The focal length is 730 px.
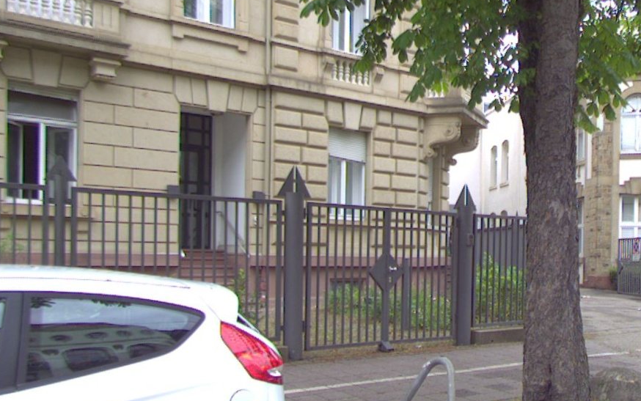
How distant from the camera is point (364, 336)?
1123 centimetres

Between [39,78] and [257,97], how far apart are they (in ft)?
13.4

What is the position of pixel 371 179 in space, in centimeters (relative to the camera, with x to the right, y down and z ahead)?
(121, -47, 1708)

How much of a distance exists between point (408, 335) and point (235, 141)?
7034mm

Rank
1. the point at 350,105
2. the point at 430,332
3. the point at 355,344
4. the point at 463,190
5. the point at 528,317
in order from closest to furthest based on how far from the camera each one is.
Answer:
the point at 528,317 < the point at 355,344 < the point at 463,190 < the point at 430,332 < the point at 350,105

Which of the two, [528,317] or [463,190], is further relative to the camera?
[463,190]

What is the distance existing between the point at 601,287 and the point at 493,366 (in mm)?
17812

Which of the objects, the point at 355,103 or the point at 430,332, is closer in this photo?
the point at 430,332

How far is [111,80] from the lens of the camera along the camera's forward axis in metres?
14.3

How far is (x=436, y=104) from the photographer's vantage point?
1770cm

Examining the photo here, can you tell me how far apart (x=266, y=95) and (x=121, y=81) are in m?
2.89

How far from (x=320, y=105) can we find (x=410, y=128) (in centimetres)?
257

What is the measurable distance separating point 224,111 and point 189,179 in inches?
90.6

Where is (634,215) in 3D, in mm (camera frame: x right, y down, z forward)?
(11358, 476, 25014)

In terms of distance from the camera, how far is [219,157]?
56.4ft

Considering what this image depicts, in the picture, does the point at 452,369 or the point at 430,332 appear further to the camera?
the point at 430,332

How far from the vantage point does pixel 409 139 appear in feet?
57.9

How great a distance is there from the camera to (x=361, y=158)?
1721cm

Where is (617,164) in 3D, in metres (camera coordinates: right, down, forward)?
(10.61, -1.31, 25.01)

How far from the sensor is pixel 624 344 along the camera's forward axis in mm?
10882

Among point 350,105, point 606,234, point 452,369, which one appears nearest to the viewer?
point 452,369

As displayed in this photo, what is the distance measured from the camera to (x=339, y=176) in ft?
55.9

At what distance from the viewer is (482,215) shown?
11073mm
